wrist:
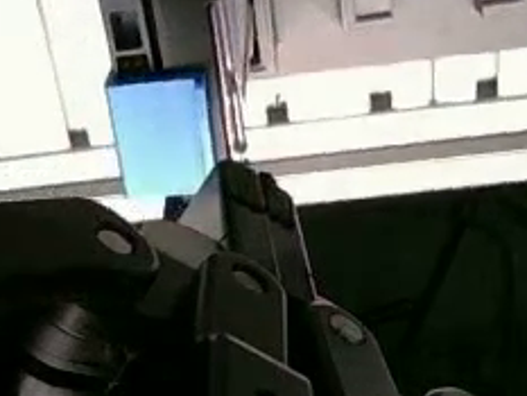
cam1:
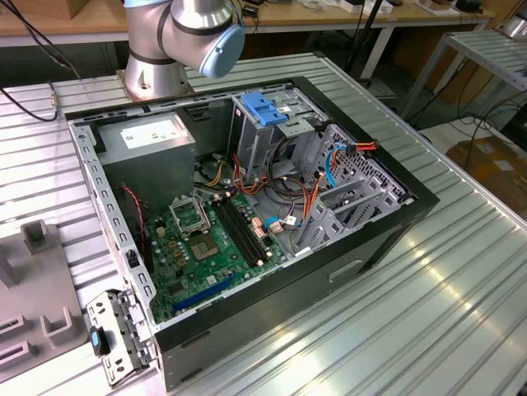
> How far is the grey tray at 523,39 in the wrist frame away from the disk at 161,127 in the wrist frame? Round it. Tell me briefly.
About 8 inches apart.
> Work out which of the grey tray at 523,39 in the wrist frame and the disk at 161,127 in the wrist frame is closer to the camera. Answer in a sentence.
The disk is nearer the lens.
